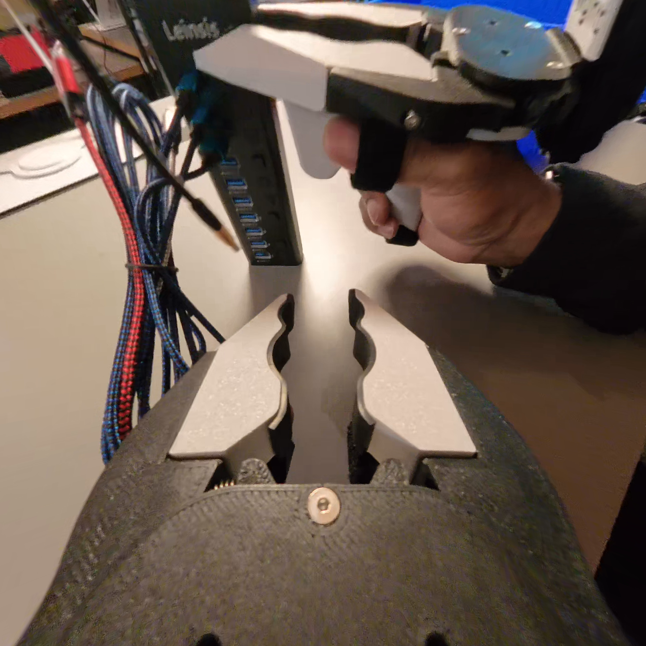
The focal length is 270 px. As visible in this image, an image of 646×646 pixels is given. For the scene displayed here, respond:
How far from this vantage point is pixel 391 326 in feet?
0.35

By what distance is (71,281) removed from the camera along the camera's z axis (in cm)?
25.3

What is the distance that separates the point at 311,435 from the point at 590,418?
0.559 feet

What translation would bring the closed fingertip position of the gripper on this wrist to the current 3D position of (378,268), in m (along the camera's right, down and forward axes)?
(0.049, -0.033, 0.090)

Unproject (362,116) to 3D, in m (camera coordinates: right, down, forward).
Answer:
(0.017, -0.089, 0.116)

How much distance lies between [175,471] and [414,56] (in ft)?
0.55

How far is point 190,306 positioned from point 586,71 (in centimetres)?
20.1

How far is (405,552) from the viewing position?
0.04m

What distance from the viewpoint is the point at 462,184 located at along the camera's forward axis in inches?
5.32

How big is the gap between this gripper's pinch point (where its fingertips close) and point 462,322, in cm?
12.1

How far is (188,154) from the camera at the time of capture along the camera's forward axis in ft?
0.48

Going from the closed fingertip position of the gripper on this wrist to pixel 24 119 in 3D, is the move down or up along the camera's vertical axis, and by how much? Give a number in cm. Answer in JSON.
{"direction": "up", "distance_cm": 81.0}

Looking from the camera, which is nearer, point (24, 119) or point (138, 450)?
point (138, 450)

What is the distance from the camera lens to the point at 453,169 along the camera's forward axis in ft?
0.43

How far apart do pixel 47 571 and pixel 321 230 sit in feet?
0.97

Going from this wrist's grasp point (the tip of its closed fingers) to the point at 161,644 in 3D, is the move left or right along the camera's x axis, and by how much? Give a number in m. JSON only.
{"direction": "left", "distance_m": 0.022}

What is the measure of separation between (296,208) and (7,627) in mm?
340

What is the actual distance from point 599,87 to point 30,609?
0.35 metres

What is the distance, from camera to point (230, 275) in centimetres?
24.7

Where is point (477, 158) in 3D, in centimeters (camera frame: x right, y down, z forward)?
(7.3, -7.8, 12.8)

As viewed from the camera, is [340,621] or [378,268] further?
[378,268]

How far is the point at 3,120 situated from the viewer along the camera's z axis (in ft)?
3.53

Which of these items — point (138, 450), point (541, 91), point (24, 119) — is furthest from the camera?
point (24, 119)

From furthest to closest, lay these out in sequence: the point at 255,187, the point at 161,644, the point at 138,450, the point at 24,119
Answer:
the point at 24,119 → the point at 255,187 → the point at 138,450 → the point at 161,644

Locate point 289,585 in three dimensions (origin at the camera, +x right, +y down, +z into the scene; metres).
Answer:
(-0.005, 0.040, 0.041)

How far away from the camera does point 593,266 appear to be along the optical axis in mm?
160

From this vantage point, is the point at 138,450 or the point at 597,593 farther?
the point at 138,450
